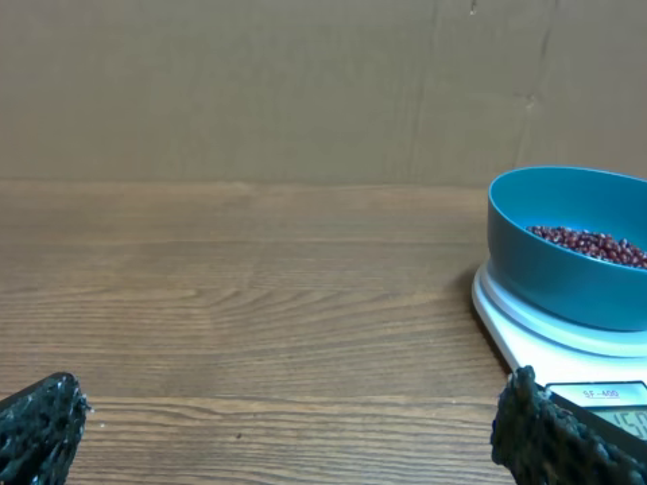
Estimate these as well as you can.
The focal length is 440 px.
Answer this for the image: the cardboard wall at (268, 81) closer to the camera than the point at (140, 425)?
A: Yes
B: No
B: No
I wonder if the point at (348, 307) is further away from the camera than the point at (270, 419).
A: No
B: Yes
B: Yes
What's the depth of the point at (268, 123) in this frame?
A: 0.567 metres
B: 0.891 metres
A: 0.567 metres
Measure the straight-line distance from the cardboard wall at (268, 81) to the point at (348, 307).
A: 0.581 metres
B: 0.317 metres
B: 0.317 metres
